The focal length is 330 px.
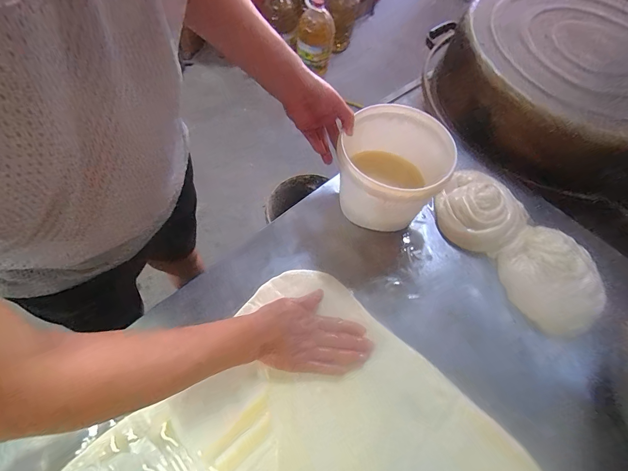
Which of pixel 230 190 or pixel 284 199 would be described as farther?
pixel 230 190

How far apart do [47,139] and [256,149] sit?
158.5cm

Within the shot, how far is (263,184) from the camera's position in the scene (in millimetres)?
1760

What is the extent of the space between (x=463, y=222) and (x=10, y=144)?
2.022 ft

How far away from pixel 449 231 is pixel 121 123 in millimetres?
548

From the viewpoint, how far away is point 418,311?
0.568 metres

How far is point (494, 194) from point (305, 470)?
56.5 centimetres

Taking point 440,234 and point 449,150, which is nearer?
point 449,150

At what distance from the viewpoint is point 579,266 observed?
1.854 ft

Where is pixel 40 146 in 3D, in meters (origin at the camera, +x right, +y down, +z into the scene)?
(-0.193, -0.063, 0.232)

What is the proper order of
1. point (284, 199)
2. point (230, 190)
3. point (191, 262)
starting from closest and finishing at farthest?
point (191, 262) < point (284, 199) < point (230, 190)

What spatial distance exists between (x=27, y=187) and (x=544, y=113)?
817 mm

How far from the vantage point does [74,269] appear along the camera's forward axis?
1.650ft

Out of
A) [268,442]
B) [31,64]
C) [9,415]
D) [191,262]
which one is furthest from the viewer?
[191,262]

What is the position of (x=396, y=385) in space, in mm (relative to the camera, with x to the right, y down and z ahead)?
(124, 226, 495)

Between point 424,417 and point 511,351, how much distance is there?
195mm

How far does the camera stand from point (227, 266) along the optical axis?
0.583 metres

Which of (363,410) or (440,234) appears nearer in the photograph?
(363,410)

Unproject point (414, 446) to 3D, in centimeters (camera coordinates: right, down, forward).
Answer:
(14.0, 29.4, 45.9)

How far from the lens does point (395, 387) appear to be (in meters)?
0.494

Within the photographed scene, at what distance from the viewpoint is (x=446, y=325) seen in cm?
56.3

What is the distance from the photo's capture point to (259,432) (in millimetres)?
461

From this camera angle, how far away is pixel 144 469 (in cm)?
44.2
